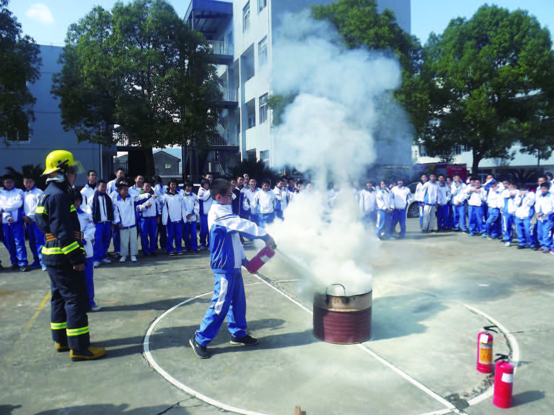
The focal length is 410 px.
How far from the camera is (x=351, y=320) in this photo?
488cm

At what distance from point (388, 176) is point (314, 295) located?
1213 cm

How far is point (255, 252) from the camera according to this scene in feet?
34.9

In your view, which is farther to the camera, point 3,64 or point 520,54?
point 520,54

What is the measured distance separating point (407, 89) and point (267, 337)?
11.6 meters

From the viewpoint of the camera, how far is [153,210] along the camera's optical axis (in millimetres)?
10555

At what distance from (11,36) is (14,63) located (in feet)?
7.10

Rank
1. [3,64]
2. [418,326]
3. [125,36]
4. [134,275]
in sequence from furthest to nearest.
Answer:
1. [125,36]
2. [3,64]
3. [134,275]
4. [418,326]

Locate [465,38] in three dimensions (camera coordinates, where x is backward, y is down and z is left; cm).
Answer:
(-2630, -1080, -1200)

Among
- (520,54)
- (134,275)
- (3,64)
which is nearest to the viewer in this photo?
(134,275)

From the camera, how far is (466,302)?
6.48 metres

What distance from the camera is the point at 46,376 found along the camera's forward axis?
14.1ft

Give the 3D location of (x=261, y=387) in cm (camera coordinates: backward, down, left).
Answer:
(-400, 175, 15)

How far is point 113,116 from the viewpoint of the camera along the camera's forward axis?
2041cm

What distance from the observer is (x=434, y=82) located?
80.0 feet

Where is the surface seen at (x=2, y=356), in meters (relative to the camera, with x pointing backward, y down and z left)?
(-4.79, 1.73, 3.18)

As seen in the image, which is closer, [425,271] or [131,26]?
[425,271]

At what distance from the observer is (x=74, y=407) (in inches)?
146

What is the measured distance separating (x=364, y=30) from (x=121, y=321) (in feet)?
34.8

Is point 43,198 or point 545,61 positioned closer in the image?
point 43,198

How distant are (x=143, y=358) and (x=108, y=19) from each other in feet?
65.9

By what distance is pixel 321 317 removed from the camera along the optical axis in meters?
5.04

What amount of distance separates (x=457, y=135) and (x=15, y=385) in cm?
2721
